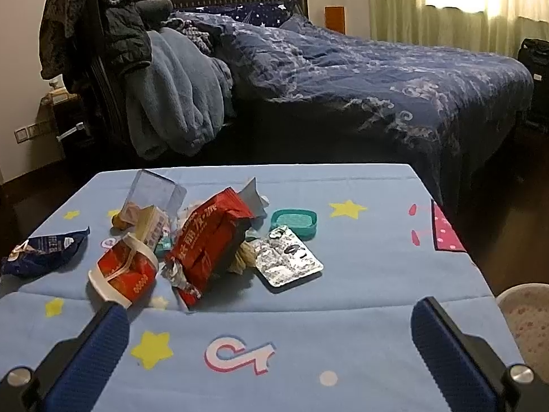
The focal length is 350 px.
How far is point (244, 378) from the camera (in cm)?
23.5
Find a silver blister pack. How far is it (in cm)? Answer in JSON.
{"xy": [289, 263], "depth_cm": 34.2}
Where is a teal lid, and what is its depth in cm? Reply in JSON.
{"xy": [294, 223], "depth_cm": 40.0}
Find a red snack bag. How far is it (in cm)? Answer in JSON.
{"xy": [212, 243], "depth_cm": 31.2}
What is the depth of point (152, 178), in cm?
39.4
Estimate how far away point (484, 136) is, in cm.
111.7
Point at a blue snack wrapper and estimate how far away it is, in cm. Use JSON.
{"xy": [46, 254], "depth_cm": 34.6}
